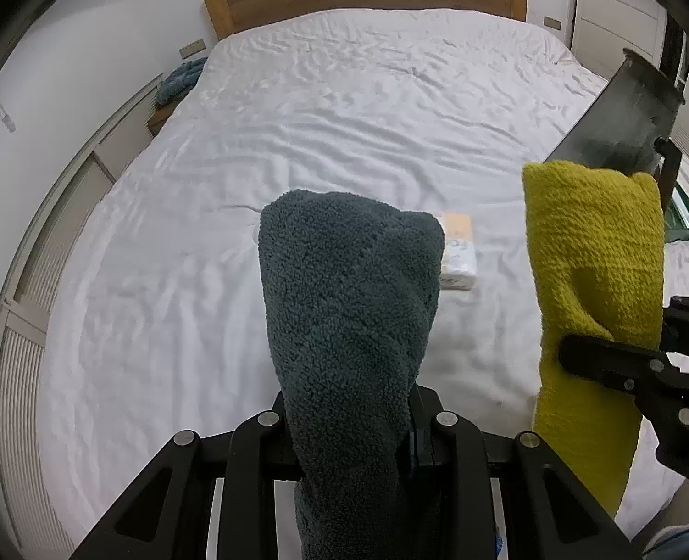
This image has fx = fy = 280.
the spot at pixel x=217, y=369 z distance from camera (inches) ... 9
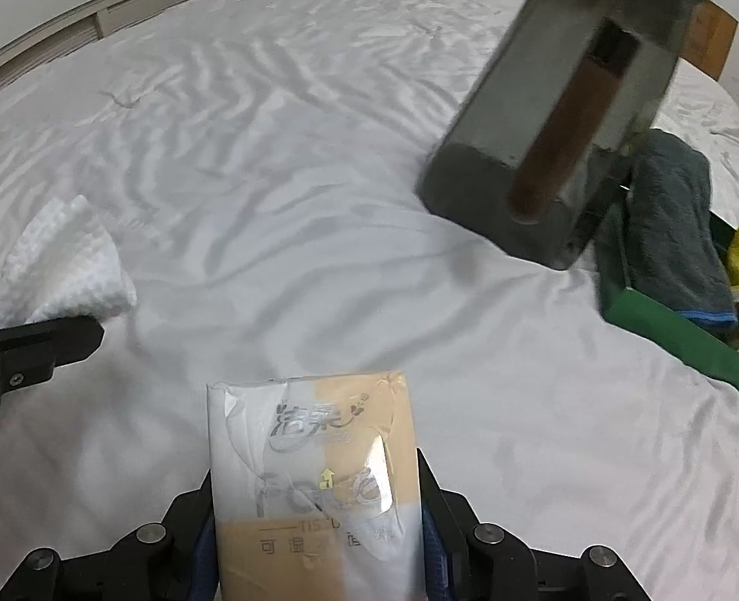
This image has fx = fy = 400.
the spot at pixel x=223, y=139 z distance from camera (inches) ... 11
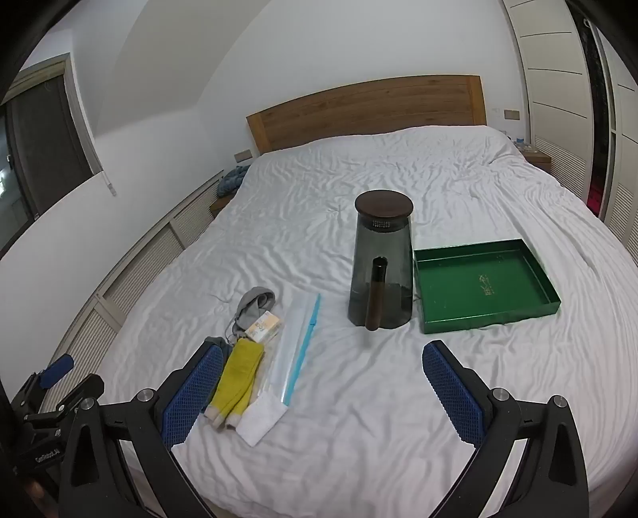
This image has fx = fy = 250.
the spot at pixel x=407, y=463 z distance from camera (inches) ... 10
